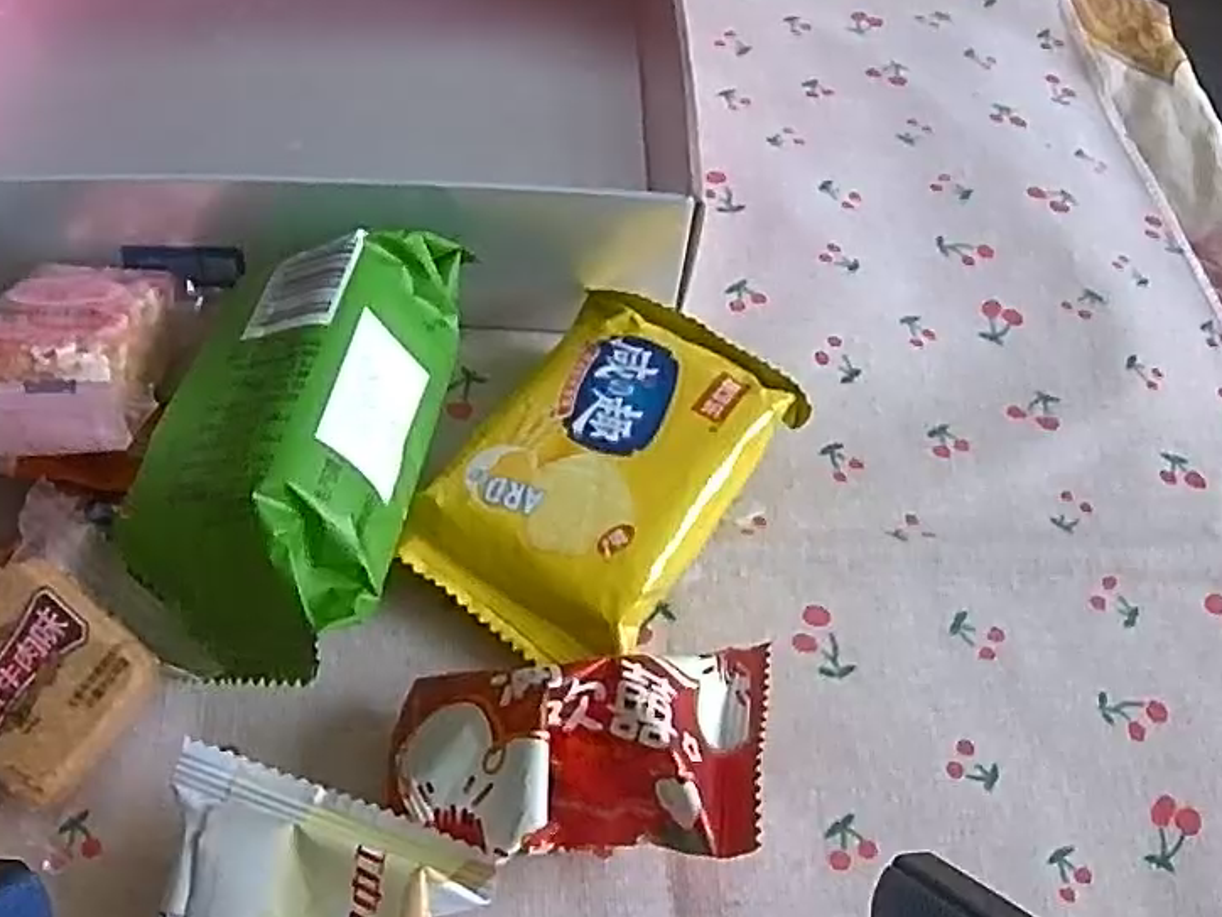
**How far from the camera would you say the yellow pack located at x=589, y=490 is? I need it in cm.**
It's about 26 cm away.

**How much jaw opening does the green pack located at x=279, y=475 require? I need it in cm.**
5 cm

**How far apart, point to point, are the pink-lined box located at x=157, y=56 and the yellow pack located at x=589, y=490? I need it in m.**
It comes to 0.24 m.

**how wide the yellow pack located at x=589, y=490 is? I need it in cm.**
Approximately 5 cm.

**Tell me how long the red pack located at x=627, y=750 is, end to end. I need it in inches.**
Probably 3 in.

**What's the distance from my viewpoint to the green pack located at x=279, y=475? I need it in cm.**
The green pack located at x=279, y=475 sits about 22 cm away.

